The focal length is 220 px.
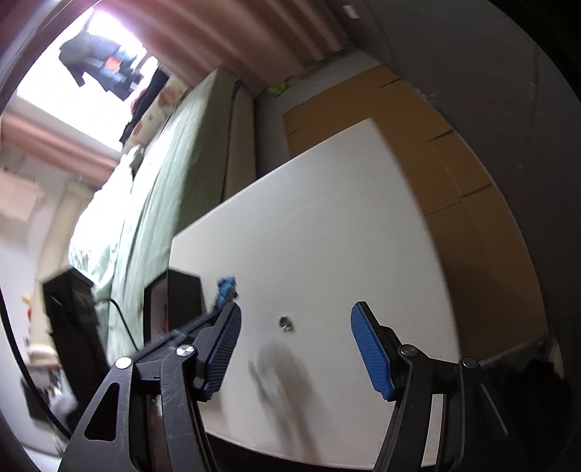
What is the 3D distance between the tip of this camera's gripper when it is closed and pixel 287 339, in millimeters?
92

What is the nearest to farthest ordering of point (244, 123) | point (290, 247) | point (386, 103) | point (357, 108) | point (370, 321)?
1. point (370, 321)
2. point (290, 247)
3. point (386, 103)
4. point (357, 108)
5. point (244, 123)

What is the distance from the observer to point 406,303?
0.499 ft

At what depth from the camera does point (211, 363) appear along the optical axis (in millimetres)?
69

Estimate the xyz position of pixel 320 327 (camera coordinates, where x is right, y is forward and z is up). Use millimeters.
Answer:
(24, 191, -69)

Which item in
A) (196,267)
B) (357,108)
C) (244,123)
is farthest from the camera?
(244,123)

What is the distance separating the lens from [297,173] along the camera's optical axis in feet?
0.879

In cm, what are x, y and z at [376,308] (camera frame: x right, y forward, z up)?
(6.7, 16.6, -4.7)

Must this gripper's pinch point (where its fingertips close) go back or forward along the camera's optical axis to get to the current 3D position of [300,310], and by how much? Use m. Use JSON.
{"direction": "forward", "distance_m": 0.079}

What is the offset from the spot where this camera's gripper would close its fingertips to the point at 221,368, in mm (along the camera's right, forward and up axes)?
(-29, -52, -10)

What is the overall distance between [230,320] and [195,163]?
2.143 feet

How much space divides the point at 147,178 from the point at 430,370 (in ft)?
4.004

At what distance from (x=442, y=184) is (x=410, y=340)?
60.8 cm

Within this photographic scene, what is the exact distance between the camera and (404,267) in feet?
0.530

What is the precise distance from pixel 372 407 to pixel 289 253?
17.1 cm

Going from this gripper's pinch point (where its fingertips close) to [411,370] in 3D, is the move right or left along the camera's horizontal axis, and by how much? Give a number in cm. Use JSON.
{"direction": "right", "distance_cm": 4.2}

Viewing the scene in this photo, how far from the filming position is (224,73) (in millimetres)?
1042

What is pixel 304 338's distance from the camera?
0.196 m

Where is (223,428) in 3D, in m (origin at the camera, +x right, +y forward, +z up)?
(-0.090, 0.210, -0.230)

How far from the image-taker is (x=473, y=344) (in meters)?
0.379

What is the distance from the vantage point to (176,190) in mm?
546

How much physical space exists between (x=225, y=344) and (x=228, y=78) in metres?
1.515

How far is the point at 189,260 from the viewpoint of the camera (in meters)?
0.363

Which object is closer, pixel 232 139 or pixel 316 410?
pixel 316 410

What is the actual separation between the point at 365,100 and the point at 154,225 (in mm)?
994

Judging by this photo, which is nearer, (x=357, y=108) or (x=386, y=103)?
(x=386, y=103)

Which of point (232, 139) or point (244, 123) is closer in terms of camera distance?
point (232, 139)
